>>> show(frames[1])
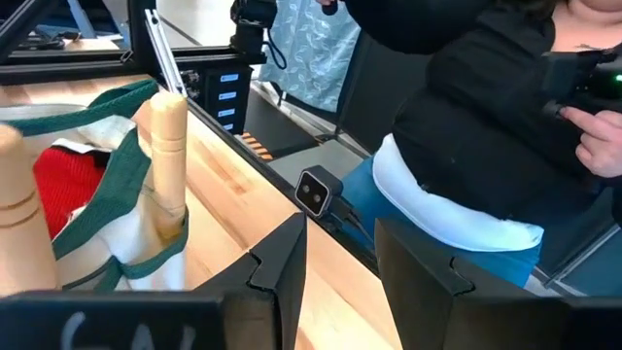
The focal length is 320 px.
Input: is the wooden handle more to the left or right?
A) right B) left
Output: B
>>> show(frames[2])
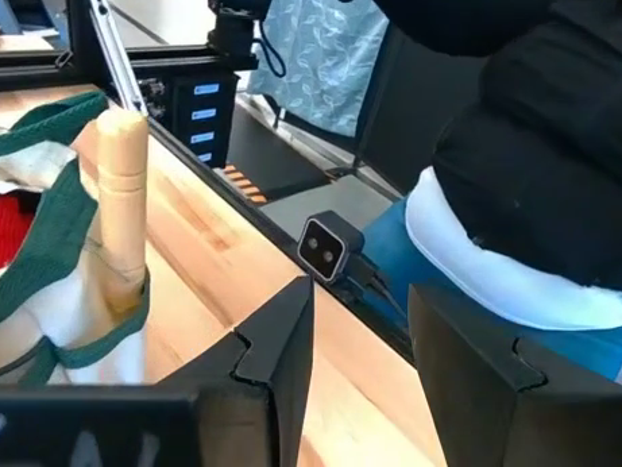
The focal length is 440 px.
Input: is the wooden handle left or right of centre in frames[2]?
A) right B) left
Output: B
